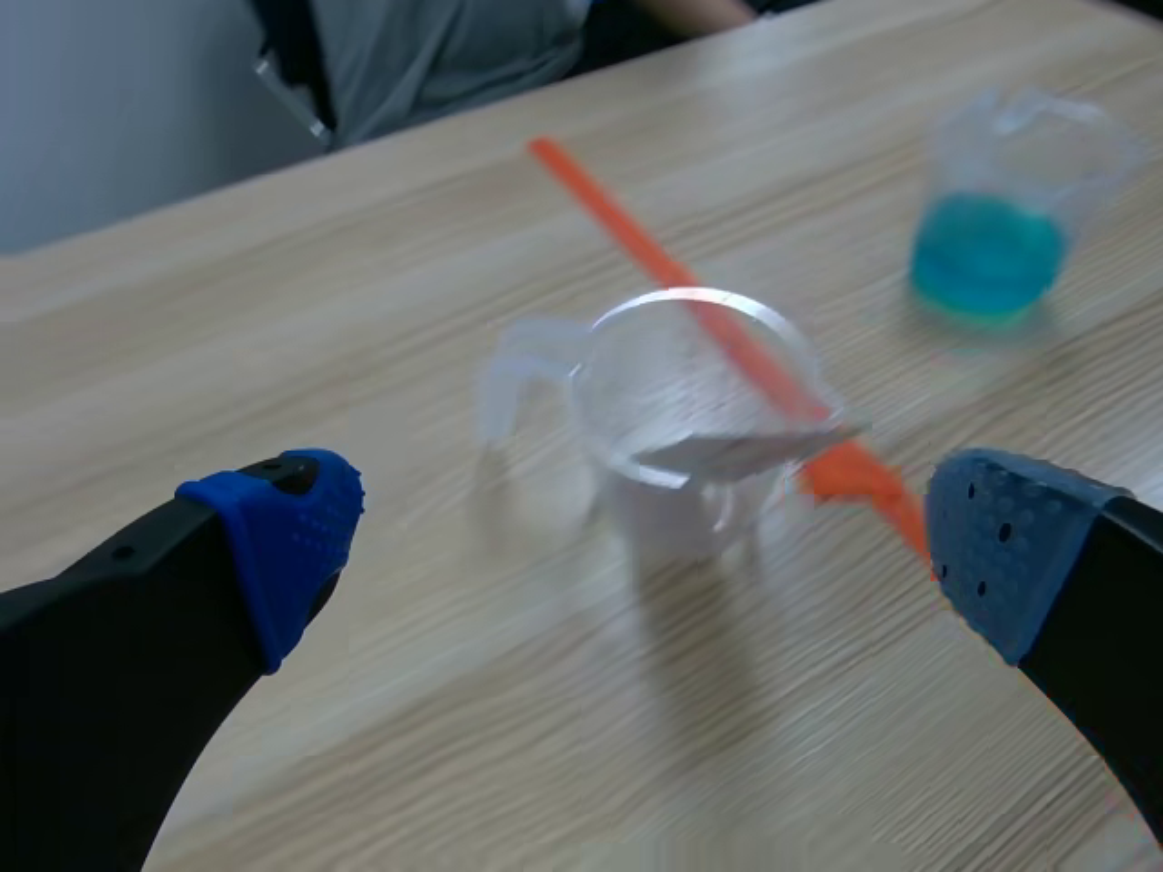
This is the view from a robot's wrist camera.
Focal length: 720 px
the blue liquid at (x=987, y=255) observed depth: 371 millimeters
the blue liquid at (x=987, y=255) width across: 77 millimeters
